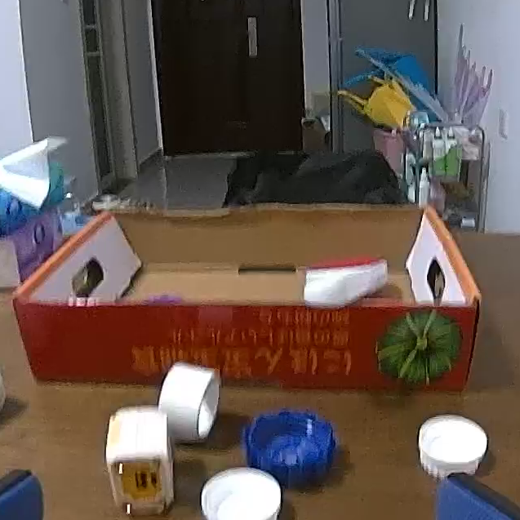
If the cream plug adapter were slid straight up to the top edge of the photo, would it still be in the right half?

no

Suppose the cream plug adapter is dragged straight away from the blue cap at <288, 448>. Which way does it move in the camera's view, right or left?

left

